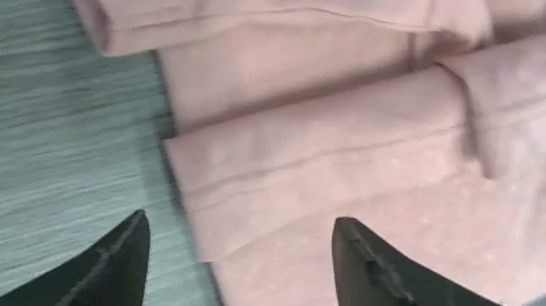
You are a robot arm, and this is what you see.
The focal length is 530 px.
Measured along the approach axis, the fingertips are short of the pink cloth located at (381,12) by 8.4 centimeters.
The lateral correction needed for the pink cloth is to the right.
